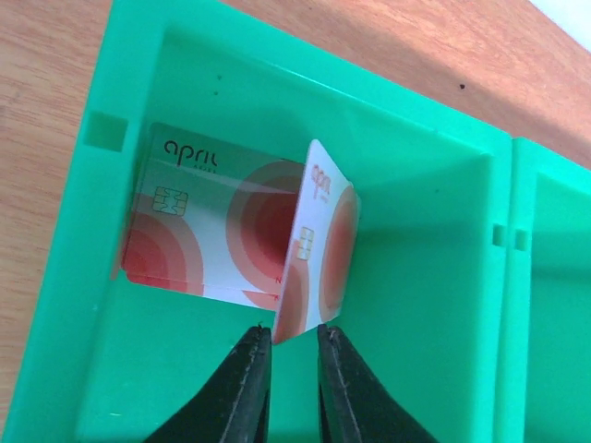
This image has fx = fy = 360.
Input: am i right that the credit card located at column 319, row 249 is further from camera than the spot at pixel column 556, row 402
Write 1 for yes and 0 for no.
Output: 0
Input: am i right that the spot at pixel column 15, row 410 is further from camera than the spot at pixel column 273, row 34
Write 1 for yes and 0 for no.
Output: 0
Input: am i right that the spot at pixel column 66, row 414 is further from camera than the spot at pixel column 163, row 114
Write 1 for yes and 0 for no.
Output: 0
